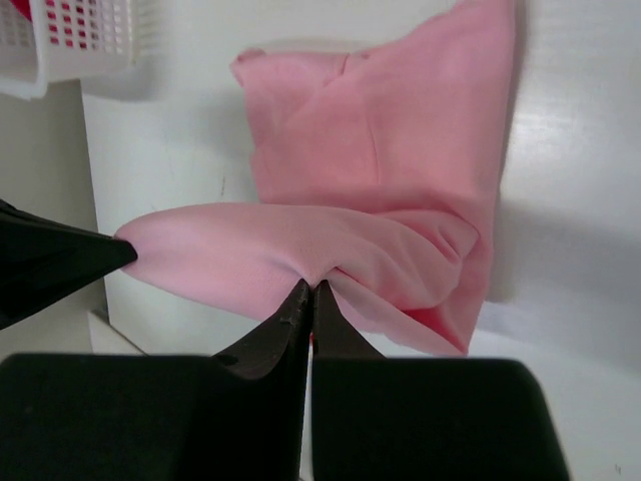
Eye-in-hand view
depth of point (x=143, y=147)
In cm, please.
47.5 centimetres
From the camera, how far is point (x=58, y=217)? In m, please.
0.623 metres
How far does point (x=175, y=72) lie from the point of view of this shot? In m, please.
0.404 metres
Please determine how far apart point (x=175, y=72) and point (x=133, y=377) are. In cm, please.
43.8 centimetres
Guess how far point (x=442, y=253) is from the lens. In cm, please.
23.6 centimetres
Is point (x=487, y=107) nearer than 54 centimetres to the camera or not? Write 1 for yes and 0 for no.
1
